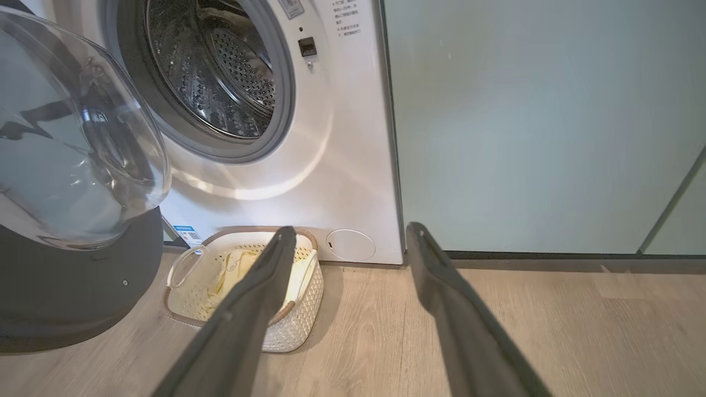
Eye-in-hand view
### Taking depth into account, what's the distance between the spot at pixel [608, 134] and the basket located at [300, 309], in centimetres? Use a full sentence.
The direct distance between the spot at pixel [608, 134] and the basket located at [300, 309] works out to 54 centimetres.

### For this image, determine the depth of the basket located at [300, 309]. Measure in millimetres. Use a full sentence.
From the viewpoint of this photo, the basket located at [300, 309] is 480 millimetres away.

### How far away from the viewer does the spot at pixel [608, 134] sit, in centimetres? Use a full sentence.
In camera coordinates, the spot at pixel [608, 134] has a depth of 36 centimetres.

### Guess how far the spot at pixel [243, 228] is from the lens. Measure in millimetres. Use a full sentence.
Along the camera's viewing axis, the spot at pixel [243, 228] is 642 millimetres out.

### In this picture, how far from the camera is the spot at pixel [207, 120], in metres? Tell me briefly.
The spot at pixel [207, 120] sits 0.57 metres from the camera.

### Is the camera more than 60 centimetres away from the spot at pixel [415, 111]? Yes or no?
no

